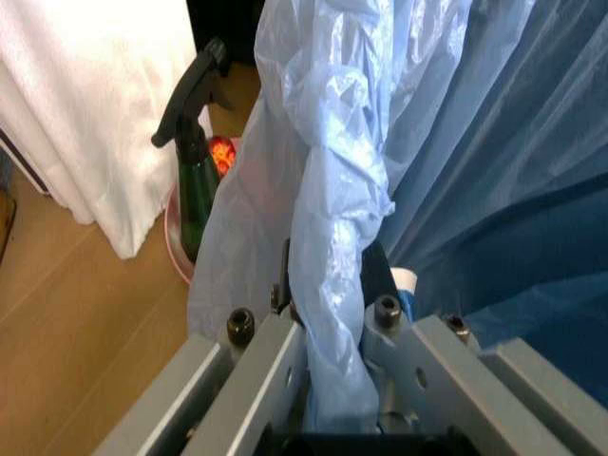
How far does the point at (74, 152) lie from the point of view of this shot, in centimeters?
31.6 centimeters

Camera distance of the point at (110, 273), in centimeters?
43.9 centimeters

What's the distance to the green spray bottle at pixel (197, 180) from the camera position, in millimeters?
342 millimeters

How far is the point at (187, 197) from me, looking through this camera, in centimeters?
35.3 centimeters

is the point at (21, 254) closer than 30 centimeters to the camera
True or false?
false

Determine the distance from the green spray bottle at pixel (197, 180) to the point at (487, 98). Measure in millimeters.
278 millimeters

